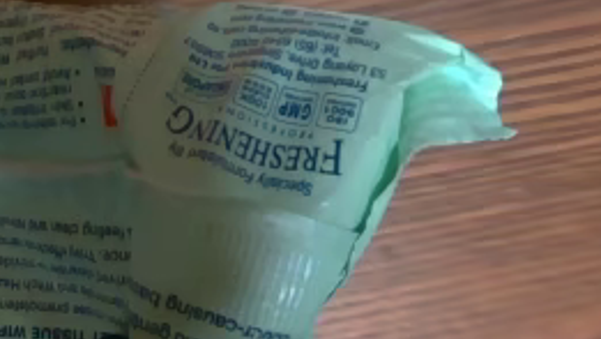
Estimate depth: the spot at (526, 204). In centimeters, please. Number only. 19.2
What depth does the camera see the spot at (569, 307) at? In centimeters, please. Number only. 20.6
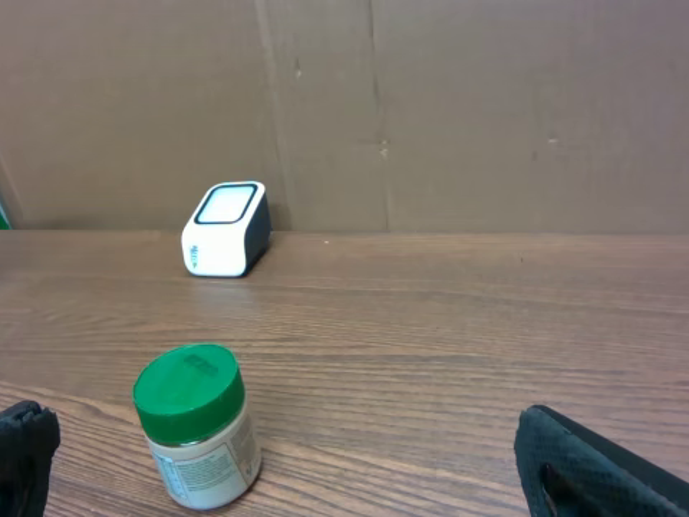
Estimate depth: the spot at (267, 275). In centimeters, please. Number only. 57.4
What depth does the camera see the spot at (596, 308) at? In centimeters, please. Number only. 44.5
